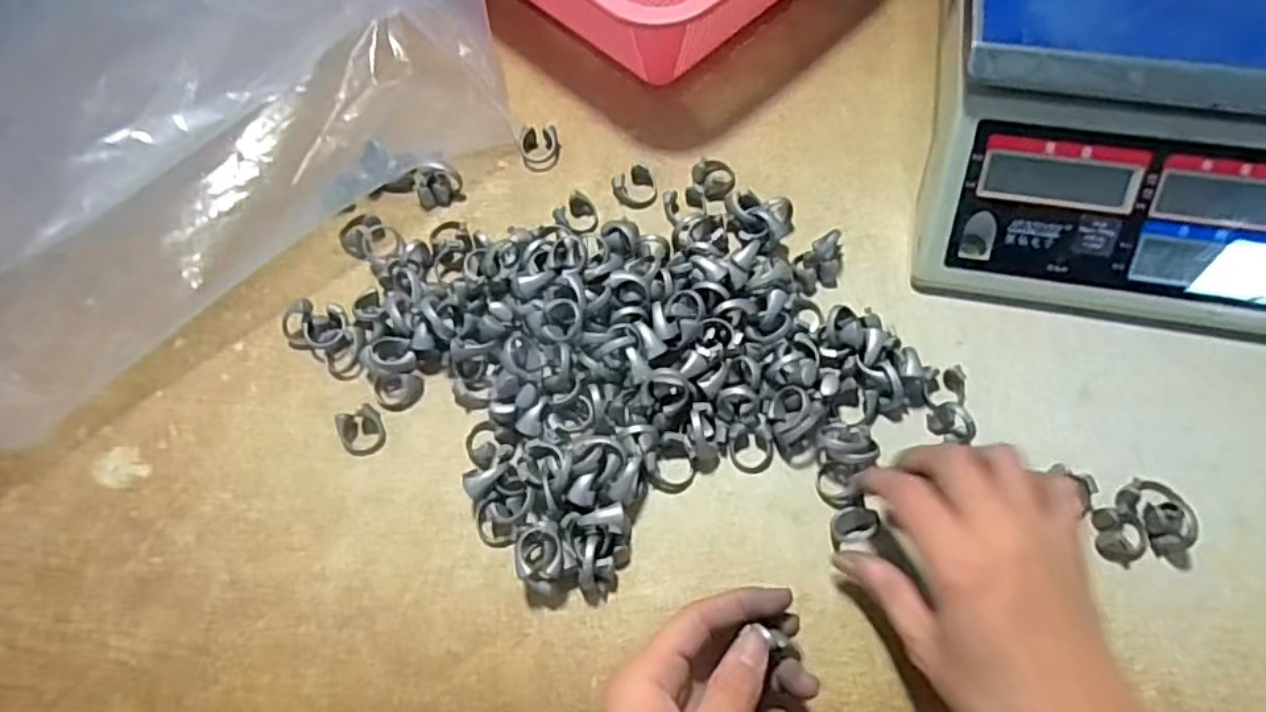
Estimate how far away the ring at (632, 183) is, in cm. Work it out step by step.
Edge pixels: (612, 187), (656, 187)
Real span ≈ 2.7 cm
Span in pixels = 656 − 612 = 44 px
Focal length ≈ 740 px
Distance from the camera = focal length × real span / span in pixels = 740 × 2.7 / 44 = 45.4 cm
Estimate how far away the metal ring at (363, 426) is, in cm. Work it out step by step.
Edge pixels: (355, 409), (372, 454)
Real span ≈ 2.4 cm
Span in pixels = √((372 − 355)² + (454 − 409)²) = 48 px
Distance from the camera = focal length × real span / span in pixels = 740 × 2.4 / 48 = 37.0 cm
